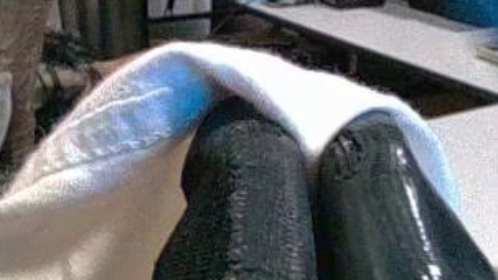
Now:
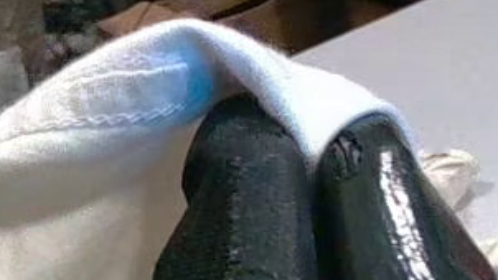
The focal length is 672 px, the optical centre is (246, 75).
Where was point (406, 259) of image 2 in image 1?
on the gripper
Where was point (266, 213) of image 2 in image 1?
on the gripper
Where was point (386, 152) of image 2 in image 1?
on the gripper
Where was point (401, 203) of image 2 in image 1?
on the gripper
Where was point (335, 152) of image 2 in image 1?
on the gripper
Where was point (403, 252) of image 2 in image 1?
on the gripper
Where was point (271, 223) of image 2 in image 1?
on the gripper
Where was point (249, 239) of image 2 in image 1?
on the gripper
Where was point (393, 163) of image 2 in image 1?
on the gripper
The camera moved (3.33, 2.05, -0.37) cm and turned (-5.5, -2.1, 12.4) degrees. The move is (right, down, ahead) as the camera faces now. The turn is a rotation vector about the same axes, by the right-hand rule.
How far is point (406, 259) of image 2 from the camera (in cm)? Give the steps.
In image 1: it moves with the camera, so can't triangulate
Depth: about 6.2 cm
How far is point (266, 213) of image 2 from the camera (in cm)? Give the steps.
In image 1: it moves with the camera, so can't triangulate
Depth: about 6.6 cm
